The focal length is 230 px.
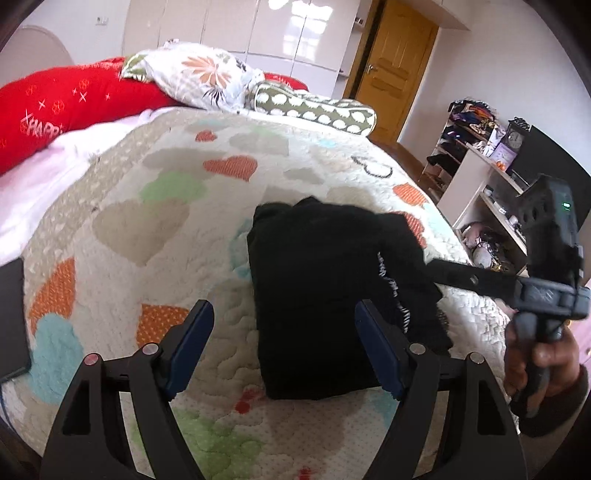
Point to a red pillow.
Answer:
(66,102)

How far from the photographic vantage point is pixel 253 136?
0.45m

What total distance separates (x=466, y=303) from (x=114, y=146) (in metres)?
0.68

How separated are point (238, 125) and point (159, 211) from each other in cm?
34.5

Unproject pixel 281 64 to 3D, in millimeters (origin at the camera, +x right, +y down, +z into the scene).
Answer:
(-23, -1594, 1596)

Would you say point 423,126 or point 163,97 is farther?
point 423,126

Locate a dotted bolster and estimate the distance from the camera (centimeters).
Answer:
[314, 106], 61.7 centimeters

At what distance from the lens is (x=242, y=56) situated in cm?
149.3

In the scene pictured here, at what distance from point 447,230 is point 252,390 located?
0.45 m

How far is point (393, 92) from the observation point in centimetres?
223.7

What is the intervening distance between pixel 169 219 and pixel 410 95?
132.75 inches

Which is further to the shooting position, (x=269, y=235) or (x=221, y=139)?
(x=221, y=139)

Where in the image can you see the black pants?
(322, 292)

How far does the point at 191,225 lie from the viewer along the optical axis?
0.802 feet

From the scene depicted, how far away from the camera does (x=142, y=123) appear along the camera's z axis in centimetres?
44.6

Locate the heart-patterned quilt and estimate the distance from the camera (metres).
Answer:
[148,228], 0.227 metres

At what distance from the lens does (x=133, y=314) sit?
15.6 centimetres

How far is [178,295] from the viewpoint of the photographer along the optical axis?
183 millimetres

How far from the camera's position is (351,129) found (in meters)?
0.66

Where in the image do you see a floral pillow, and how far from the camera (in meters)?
(199, 74), 0.501 meters

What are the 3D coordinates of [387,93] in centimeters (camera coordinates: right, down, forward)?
(132.0, -189.7, 224.7)

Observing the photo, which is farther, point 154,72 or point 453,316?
point 154,72
